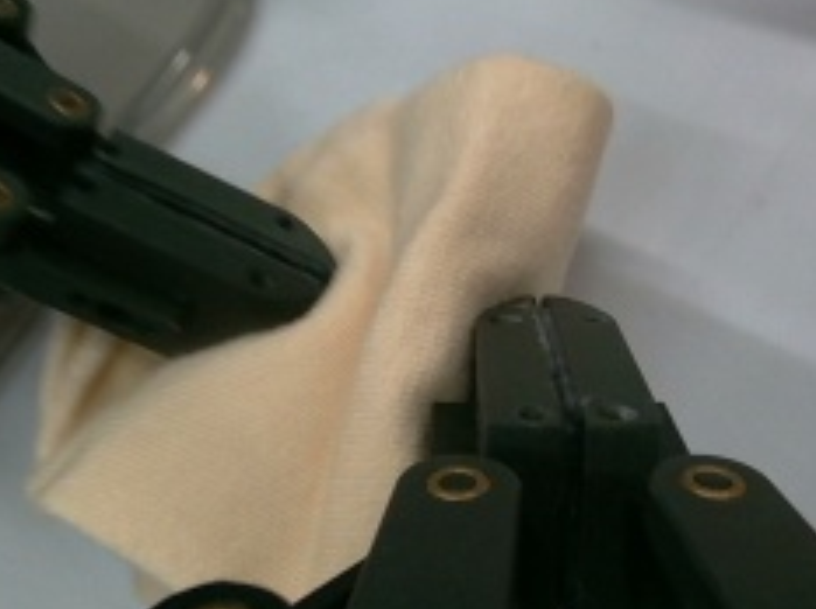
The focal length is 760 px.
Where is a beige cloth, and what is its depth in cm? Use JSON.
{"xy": [229, 453], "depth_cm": 9.4}
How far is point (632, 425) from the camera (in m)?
0.070
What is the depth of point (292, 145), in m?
0.167
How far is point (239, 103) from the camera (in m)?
0.179
